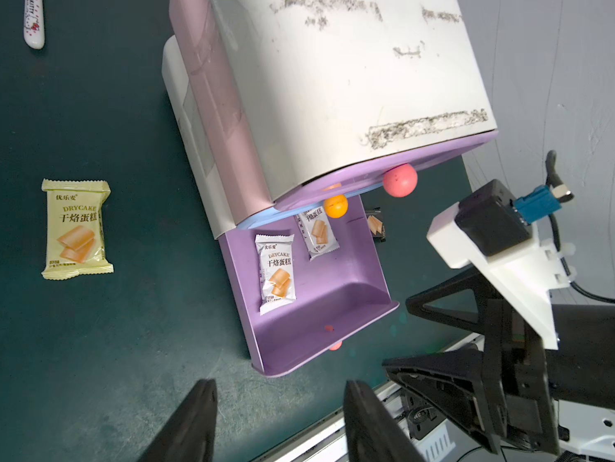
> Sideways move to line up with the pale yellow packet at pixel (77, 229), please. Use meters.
Roughly 0.190m to the left for the pale yellow packet at pixel (77, 229).
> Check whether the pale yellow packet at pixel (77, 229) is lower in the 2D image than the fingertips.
No.
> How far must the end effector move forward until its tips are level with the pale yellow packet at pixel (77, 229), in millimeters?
I'd say 173mm.
